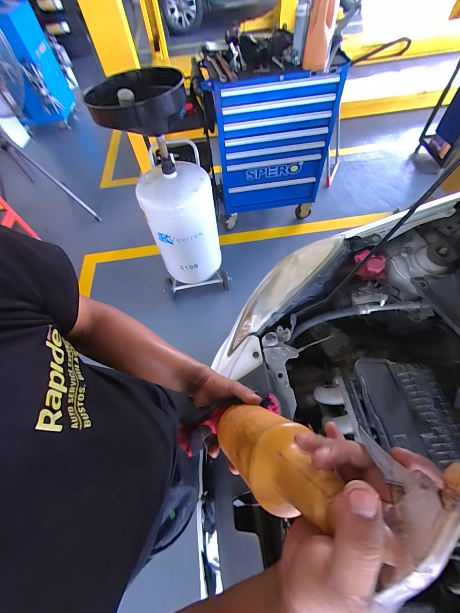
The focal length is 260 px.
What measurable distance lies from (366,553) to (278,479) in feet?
0.353

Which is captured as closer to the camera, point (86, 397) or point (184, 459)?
point (86, 397)

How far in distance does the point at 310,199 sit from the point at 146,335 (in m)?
1.740

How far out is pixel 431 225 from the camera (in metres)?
0.796

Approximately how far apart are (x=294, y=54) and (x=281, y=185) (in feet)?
2.137

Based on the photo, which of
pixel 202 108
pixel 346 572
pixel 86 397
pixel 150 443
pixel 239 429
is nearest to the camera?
pixel 346 572

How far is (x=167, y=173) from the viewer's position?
46.96 inches

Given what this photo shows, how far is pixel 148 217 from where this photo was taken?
1.266 meters

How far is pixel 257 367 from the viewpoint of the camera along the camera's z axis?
2.450 feet

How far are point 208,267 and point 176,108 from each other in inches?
30.59

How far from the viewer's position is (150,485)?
13.66 inches

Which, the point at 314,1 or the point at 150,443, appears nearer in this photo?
the point at 150,443

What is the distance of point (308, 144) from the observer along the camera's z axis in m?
1.471

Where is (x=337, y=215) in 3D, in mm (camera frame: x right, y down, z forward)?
(828, -707, 1986)

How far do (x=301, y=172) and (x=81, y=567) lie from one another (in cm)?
187.7

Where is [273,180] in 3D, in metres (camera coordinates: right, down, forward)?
(0.281, -0.817, 1.664)

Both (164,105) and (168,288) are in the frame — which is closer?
(164,105)

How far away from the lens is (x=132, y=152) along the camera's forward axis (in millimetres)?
2352

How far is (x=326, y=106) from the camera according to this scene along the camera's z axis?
1.291m

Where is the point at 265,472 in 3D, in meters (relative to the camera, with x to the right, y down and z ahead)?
(0.035, 0.161, 0.249)

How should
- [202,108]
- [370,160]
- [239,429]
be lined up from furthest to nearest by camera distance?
[370,160] > [202,108] > [239,429]

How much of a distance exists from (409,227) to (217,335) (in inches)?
50.77

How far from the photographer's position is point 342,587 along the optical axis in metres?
0.145
